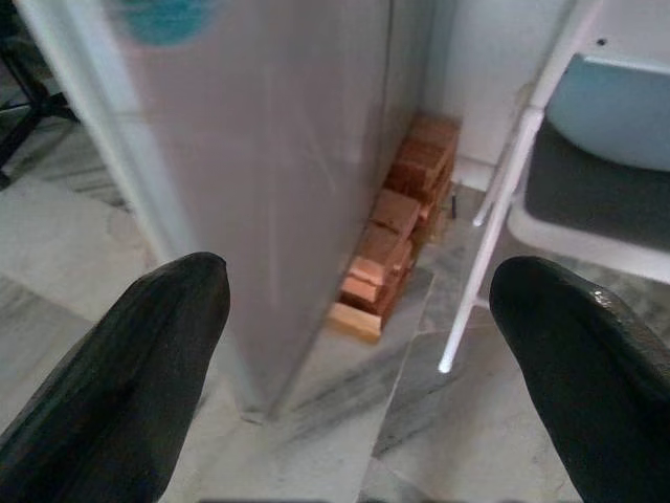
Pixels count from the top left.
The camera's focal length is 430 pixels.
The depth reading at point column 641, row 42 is 38.2 centimeters.
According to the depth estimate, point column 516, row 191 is 57.1 centimeters from the camera.
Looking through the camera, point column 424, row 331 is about 86.7 centimeters away.
